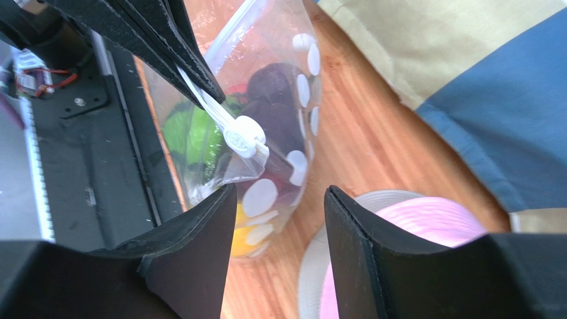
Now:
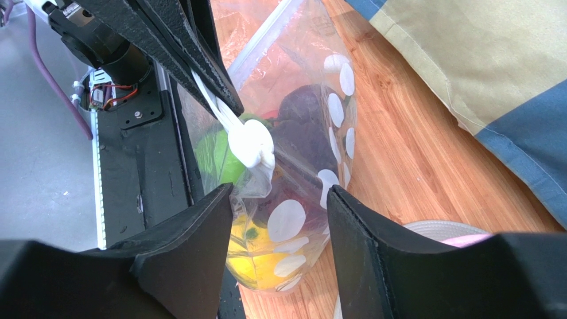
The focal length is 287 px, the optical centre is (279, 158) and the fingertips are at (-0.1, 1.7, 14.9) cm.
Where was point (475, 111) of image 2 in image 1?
[414, 88]
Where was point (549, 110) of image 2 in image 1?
[473, 84]
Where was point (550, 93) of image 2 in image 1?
[473, 69]
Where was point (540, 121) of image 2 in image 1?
[466, 95]
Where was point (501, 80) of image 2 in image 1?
[434, 59]
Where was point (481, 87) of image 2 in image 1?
[419, 65]
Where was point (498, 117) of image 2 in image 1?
[433, 92]
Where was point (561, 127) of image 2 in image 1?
[483, 99]
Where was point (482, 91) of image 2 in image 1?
[419, 69]
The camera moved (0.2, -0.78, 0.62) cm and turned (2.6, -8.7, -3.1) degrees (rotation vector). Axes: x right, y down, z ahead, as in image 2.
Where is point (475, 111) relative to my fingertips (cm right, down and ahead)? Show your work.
Match in image 1: (414, 88)
Lens distortion: small
With the camera's turn undone = (414, 88) rotated by (-2.6, 8.7, 3.1) degrees = (474, 105)
Shift in y = 105 - 111 = -6 px, too small to triangulate
Depth ≈ 30.3 cm
Right of the camera ≈ 21.0 cm
Down from the camera ≈ -5.0 cm
Offset = (right, down, depth) - fingertips = (21.0, -5.0, 30.3) - (-0.1, 1.7, 14.9) = (21.1, -6.7, 15.4) cm
Between the fingers? no
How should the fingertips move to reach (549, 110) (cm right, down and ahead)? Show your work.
Match in image 1: (473, 84)
Lens distortion: small
With the camera's turn undone = (473, 84) rotated by (-2.6, 8.7, 3.1) degrees = (546, 102)
Shift in y = 102 - 110 = -8 px, too small to triangulate
Depth ≈ 25.0 cm
Right of the camera ≈ 23.8 cm
Down from the camera ≈ -4.3 cm
Offset = (right, down, depth) - fingertips = (23.8, -4.3, 25.0) - (-0.1, 1.7, 14.9) = (23.9, -6.0, 10.1) cm
Between the fingers? no
